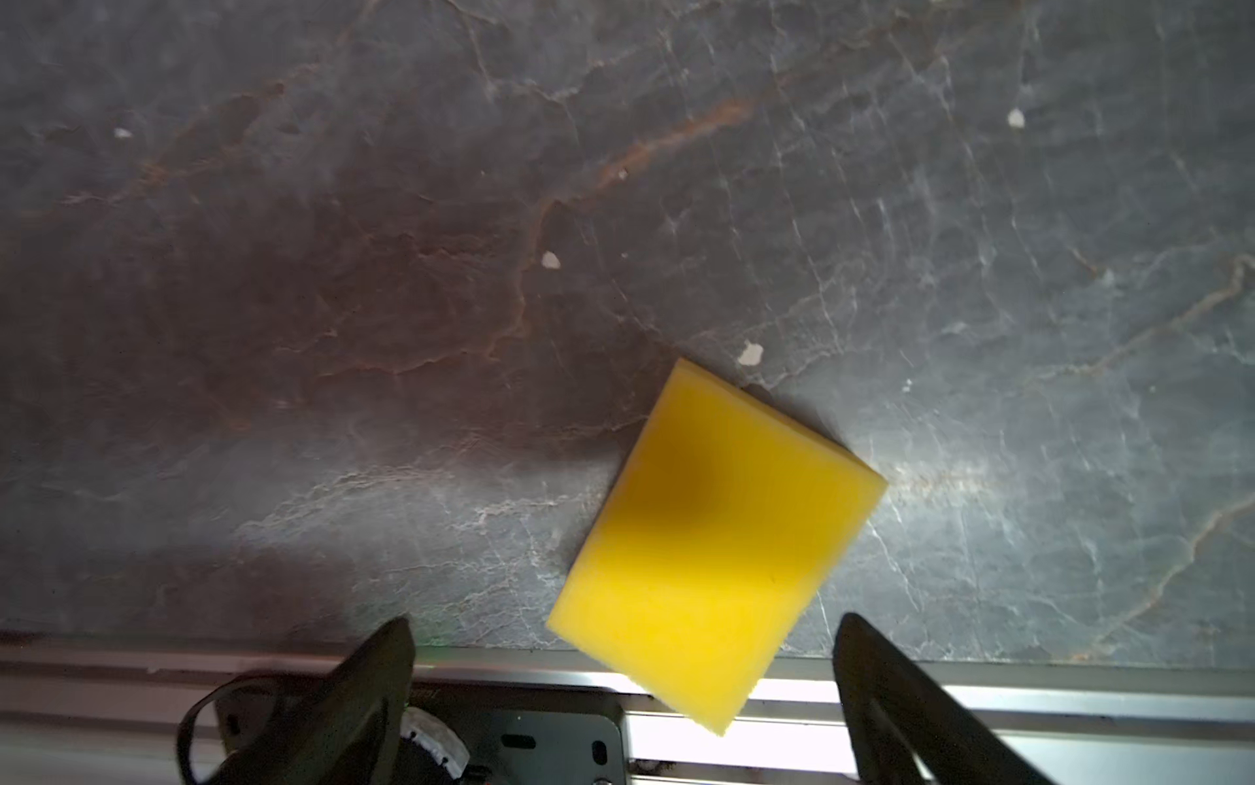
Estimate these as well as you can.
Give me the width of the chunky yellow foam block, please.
6.8 centimeters
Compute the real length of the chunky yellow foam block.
9.7 centimeters
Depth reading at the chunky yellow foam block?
13.5 centimeters
